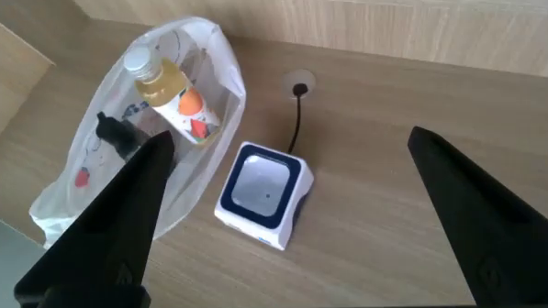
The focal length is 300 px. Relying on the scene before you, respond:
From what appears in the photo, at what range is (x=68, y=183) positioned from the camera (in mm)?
392

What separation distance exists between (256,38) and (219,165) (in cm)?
25.9

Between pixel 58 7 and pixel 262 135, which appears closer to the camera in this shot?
pixel 262 135

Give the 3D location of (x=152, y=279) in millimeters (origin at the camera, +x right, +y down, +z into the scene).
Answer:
(-172, 178, 420)

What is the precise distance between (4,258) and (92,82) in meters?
1.279

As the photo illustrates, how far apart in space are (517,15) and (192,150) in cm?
45.6

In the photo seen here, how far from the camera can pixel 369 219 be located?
396 millimetres

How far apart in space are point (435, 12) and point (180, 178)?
16.44 inches

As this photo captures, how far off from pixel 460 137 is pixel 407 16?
0.181 meters

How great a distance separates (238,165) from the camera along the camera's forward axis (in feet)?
1.296

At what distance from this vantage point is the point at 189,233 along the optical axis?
437mm

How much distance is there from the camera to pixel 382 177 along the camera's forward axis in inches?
16.38

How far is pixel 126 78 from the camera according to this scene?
44.4 cm

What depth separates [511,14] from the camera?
0.360m

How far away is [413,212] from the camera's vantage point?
390 millimetres

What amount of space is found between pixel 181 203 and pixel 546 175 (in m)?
0.464

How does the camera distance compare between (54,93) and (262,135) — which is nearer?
(262,135)

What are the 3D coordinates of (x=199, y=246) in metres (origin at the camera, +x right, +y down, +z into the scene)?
(-0.106, 0.132, 0.427)

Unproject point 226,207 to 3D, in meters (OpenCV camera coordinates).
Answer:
(-0.060, 0.068, 0.379)

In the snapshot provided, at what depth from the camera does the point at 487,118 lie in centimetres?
41.8

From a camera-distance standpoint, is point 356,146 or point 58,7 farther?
point 58,7
